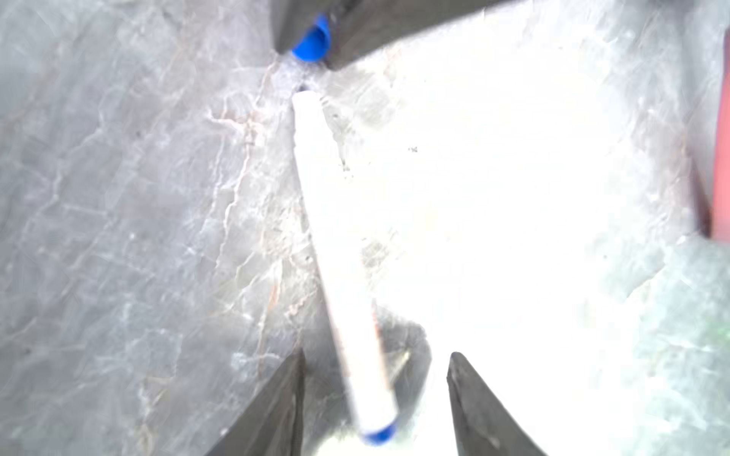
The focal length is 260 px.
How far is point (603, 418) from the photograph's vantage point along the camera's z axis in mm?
119

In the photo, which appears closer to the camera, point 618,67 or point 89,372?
point 89,372

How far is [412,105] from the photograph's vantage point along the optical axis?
11.3 cm

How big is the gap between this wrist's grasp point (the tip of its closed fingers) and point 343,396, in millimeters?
17

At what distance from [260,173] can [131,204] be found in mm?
46

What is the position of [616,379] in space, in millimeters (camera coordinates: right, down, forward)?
(117, 69, 121)

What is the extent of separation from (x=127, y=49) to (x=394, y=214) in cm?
11.7

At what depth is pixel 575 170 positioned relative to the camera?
0.411 feet

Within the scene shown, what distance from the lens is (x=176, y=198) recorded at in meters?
0.095

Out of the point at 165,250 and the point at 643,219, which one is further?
the point at 643,219

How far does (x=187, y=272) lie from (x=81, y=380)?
0.046m

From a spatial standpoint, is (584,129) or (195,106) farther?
(584,129)

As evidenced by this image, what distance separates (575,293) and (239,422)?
0.469 ft

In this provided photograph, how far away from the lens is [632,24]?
13.8 cm

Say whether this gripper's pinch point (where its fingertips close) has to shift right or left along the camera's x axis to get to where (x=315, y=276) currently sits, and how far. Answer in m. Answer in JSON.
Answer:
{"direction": "left", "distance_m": 0.021}

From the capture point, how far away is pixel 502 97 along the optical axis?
4.77 inches

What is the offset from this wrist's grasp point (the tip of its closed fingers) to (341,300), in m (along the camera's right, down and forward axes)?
(-0.010, -0.023, 0.008)

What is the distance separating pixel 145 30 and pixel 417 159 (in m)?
0.115

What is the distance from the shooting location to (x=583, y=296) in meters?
0.121

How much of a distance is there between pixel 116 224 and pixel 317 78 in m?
0.091

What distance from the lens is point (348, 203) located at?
0.106 m

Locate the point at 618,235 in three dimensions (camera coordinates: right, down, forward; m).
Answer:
(0.123, 0.005, 0.127)

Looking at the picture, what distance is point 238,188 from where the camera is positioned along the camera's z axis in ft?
0.326

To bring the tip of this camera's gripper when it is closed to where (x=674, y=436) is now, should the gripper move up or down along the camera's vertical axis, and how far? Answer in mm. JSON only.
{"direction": "down", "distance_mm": 46}

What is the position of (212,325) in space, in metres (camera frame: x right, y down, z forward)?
(-0.058, 0.035, 0.095)
